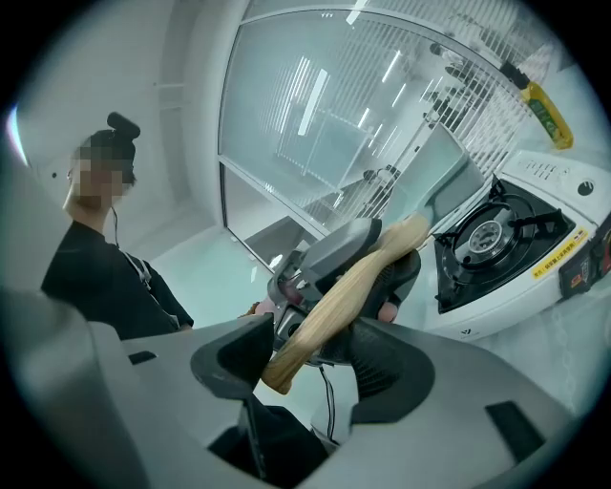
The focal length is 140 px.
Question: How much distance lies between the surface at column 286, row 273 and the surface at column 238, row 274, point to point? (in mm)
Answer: 1488

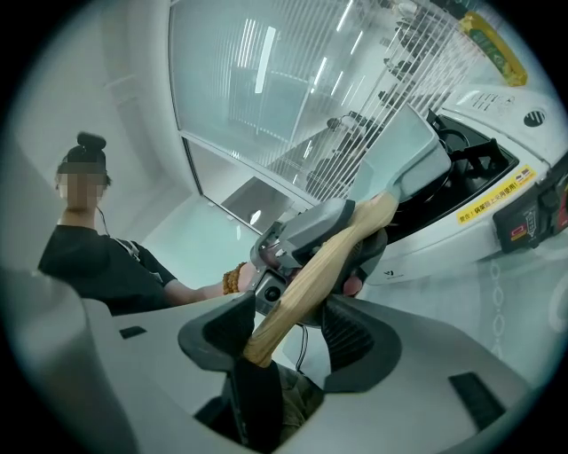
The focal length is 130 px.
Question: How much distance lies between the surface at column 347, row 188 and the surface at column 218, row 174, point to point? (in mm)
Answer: 1571

